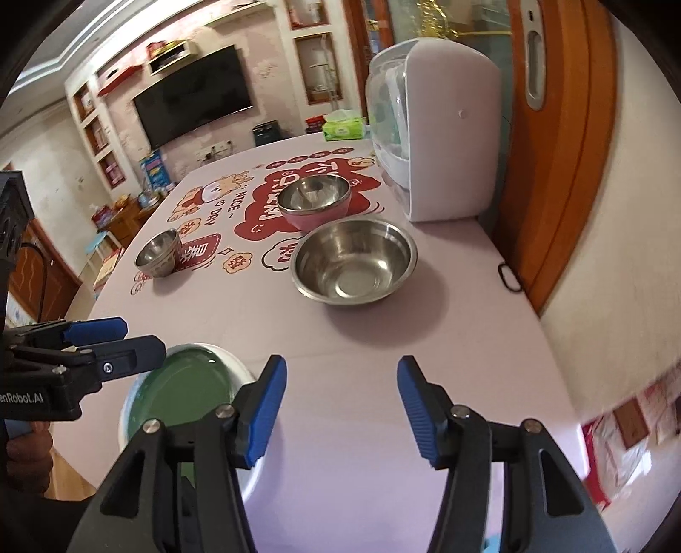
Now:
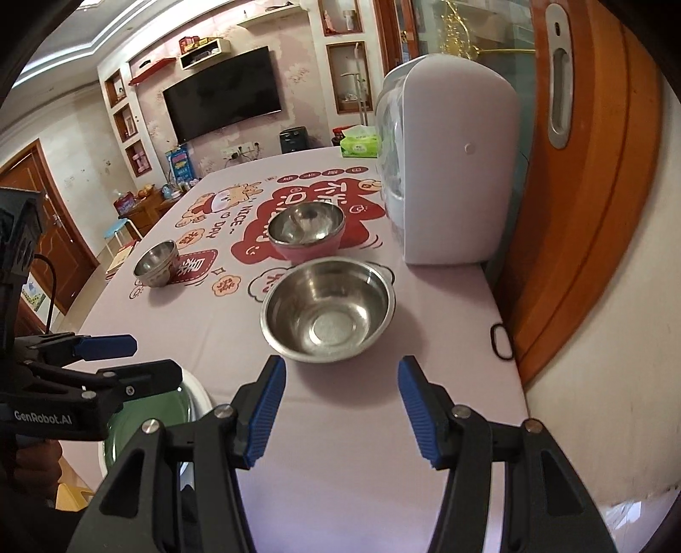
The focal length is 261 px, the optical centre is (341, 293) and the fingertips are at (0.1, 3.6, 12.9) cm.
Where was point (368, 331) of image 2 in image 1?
[392, 279]
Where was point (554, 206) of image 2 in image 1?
[538, 156]
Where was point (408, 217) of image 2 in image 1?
[413, 178]
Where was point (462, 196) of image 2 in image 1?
[459, 156]
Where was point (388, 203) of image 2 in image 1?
[390, 170]
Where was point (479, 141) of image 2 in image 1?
[470, 108]
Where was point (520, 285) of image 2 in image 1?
[515, 230]
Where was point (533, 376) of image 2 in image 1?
[543, 302]
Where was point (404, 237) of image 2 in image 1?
[410, 197]
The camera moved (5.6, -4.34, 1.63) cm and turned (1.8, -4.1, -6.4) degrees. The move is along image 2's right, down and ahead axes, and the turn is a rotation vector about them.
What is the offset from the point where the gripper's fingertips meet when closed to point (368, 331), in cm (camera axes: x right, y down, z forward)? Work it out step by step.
In image 1: (392, 279)
Lens distortion: small
With the camera's turn undone = (392, 279) rotated by (-1.8, 4.1, 6.4) degrees = (412, 294)
Parallax in x = 412 - 368 = 44 px
Pixels from centre = 412 - 341 = 71 px
Depth = (focal length × move right - pixels from centre × move ahead) / parallax = (261 × 5.6 - 71 × 1.63) / 44 = (1461.6 - 115.73) / 44 = 1345.87 / 44 = 30.6 cm
Right of the camera = (x - centre x) × depth / focal length = (368 - 341) × 30.6 / 261 = 3.2 cm
Down from the camera = (y - centre y) × depth / focal length = (331 - 293) × 30.6 / 261 = 4.5 cm
From the fingertips = (right, down, depth) - fingertips = (3.2, 4.5, 30.6) - (0.1, 3.6, 12.9) = (3.1, 0.9, 17.7) cm
Is that point where the fingertips would close? no
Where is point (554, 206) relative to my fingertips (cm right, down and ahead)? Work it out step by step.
In image 1: (538, 156)
Lens distortion: too large to triangulate
Depth by eye ≈ 17.9 cm
Right of the camera ≈ 20.6 cm
Down from the camera ≈ -8.5 cm
From the fingertips = (right, down, depth) - fingertips = (20.6, -8.5, 17.9) - (0.1, 3.6, 12.9) = (20.5, -12.1, 5.0) cm
Is that point where the fingertips would close? no
